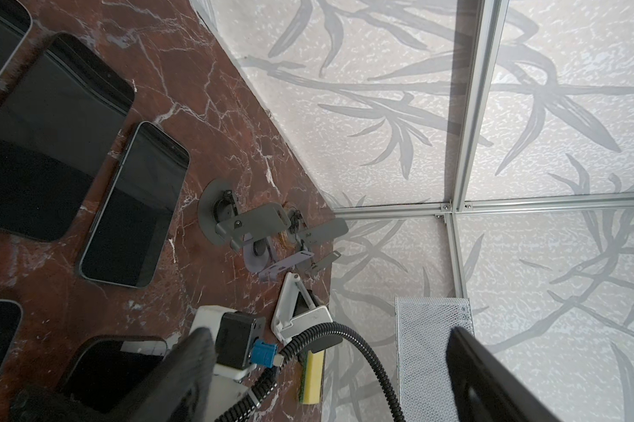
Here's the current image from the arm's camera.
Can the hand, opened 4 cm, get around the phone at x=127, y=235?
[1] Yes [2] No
2
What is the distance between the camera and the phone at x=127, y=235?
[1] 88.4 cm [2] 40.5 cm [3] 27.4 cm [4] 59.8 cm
3
